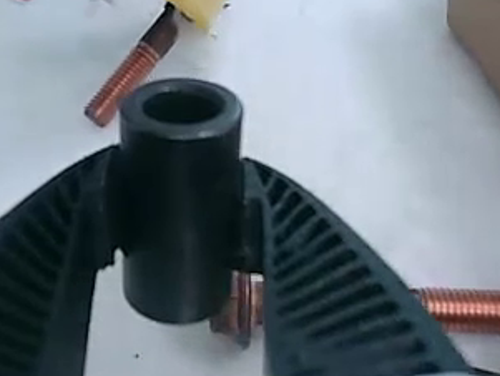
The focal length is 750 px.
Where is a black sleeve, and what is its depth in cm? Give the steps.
Pixel: (183, 192)
Edge pixels: (180, 323), (183, 79)
Size in the image = √((183 - 180)² + (323 - 79)²) = 244 px
Real size ≈ 4.1 cm
Distance from the camera = focal length · real size / size in the image = 750 · 4.1 / 244 = 12.6 cm
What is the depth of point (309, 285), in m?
0.096
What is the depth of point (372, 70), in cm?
25.1
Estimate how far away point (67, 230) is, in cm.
10.7
